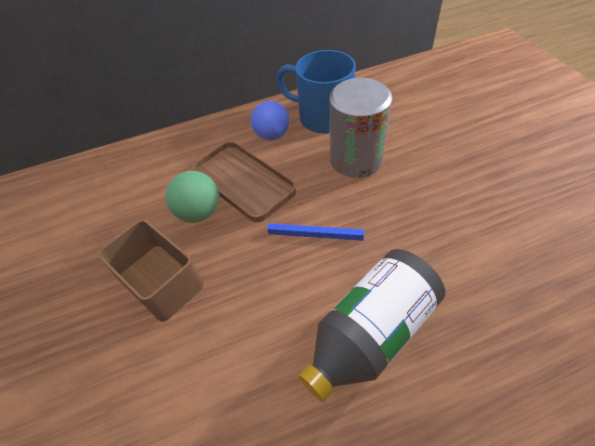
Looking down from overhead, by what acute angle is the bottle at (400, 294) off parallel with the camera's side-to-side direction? 45 deg
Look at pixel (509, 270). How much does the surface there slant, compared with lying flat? 0 deg
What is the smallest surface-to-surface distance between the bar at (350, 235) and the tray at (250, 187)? 1.6 cm
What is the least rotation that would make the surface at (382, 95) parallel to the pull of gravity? 89 deg
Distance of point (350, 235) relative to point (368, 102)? 15.6 cm
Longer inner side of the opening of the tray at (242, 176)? 14.1 cm
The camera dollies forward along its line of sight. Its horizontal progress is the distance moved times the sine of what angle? 38 deg
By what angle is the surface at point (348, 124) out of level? 90 deg
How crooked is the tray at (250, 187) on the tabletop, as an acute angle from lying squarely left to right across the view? 44 deg
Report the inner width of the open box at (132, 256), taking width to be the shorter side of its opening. 5.8 cm
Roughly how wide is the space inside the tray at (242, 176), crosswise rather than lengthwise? 7.3 cm
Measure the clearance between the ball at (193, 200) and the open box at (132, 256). 3.2 cm
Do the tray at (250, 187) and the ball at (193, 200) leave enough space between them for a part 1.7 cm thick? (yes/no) No
